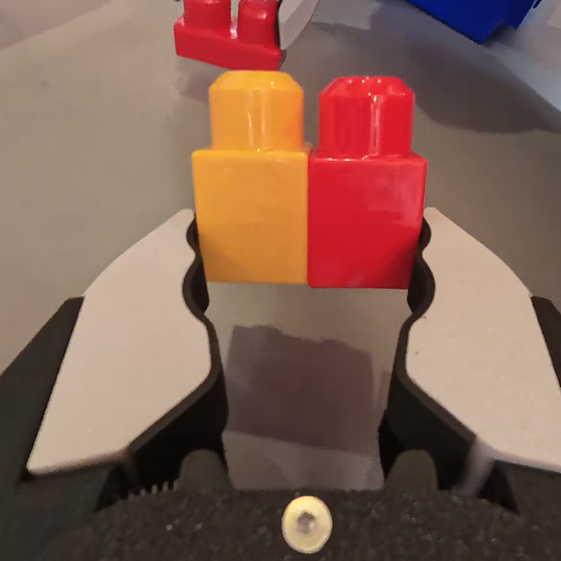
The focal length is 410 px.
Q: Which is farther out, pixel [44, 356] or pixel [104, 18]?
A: Pixel [104, 18].
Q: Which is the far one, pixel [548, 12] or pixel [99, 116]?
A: Pixel [548, 12].
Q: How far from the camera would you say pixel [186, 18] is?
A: 228 millimeters.
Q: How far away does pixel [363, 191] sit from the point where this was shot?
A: 106 millimeters.
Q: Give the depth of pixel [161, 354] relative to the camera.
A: 79 millimeters.
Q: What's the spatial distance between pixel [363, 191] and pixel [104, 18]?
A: 269 millimeters.
